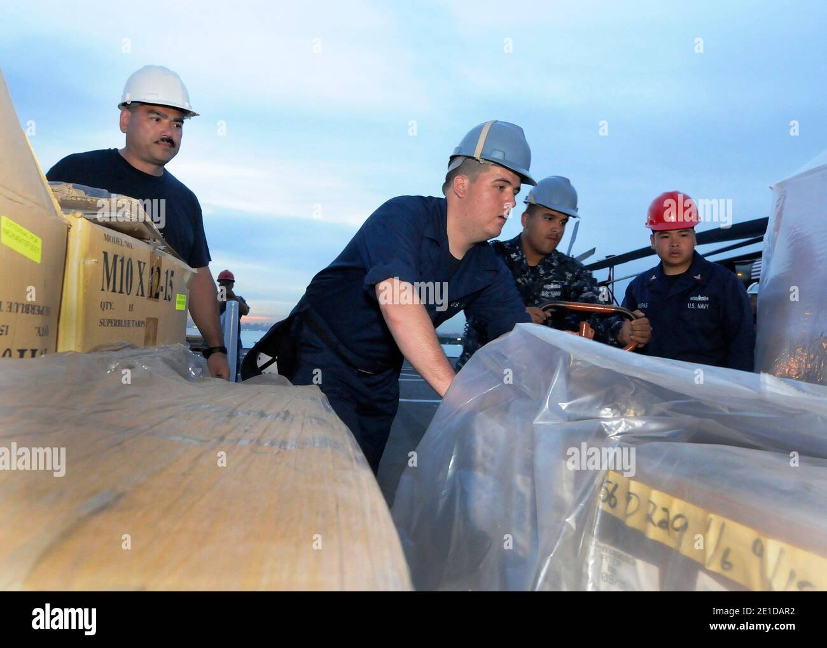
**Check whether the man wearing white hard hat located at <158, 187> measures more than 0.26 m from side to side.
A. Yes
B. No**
A

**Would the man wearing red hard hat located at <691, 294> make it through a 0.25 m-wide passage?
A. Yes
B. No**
B

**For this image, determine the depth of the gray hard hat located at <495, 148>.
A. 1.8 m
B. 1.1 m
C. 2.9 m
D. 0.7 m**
C

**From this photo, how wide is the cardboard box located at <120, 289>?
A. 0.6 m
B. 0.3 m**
B

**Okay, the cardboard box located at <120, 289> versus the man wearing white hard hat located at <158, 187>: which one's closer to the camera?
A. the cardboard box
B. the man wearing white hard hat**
A

